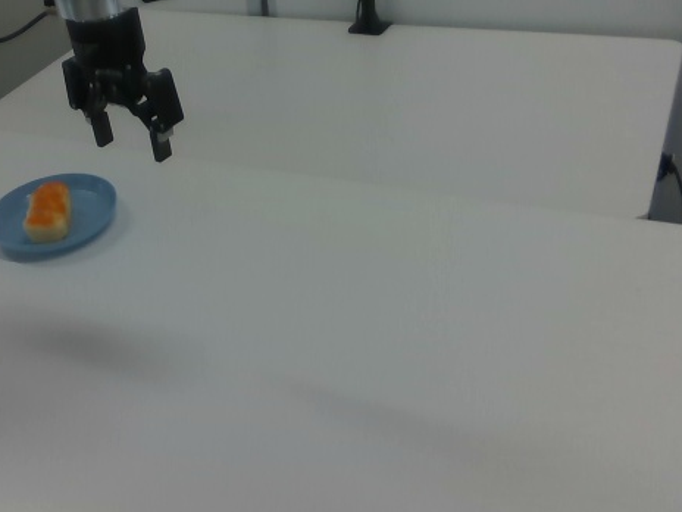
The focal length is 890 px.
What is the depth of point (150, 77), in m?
0.903
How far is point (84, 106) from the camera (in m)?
0.995
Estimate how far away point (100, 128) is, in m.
1.011
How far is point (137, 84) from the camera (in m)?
0.923
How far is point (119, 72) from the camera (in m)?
0.928
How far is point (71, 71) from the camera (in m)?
0.977
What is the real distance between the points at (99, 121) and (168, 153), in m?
0.102
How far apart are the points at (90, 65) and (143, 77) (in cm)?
5.5
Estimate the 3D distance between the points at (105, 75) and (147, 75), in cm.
5.9
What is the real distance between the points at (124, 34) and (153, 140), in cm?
11.7
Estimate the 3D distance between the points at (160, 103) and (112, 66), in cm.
6.2
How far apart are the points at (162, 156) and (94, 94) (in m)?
0.099
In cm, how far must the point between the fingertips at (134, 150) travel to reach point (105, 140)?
4.4
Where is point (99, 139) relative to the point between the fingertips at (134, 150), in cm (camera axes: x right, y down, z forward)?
-4.2, -1.4, 1.4
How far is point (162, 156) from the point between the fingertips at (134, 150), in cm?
5.2
